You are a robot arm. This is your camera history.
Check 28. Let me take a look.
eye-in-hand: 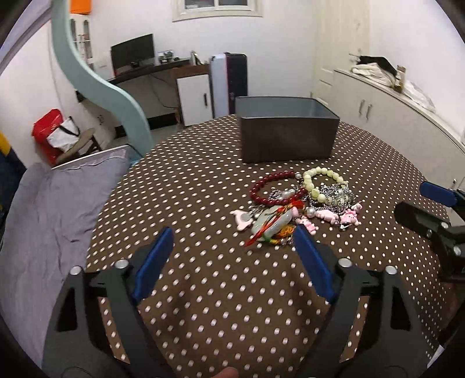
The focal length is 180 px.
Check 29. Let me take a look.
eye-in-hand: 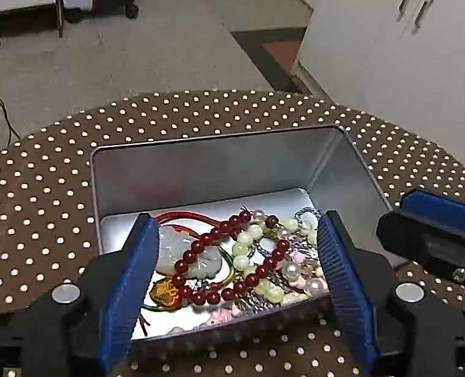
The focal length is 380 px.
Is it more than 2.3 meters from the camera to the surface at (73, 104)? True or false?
false
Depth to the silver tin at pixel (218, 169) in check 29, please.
0.214 meters
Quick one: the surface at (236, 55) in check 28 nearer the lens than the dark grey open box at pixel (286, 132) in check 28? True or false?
false
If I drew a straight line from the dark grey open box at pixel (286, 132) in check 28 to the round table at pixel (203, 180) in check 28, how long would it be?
0.122 meters
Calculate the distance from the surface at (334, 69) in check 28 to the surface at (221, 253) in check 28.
1.443 meters
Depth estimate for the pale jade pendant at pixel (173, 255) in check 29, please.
0.215 meters
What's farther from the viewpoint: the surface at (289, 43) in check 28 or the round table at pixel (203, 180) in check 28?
the surface at (289, 43) in check 28
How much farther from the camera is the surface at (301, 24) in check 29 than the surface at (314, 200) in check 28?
1.628 meters
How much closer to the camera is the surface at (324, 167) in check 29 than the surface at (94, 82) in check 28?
0.219 meters
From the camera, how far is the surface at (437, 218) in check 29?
0.146 meters
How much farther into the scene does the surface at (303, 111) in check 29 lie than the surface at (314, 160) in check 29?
0.081 meters
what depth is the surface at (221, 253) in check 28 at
0.152 meters
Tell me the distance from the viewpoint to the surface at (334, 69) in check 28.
0.998 meters
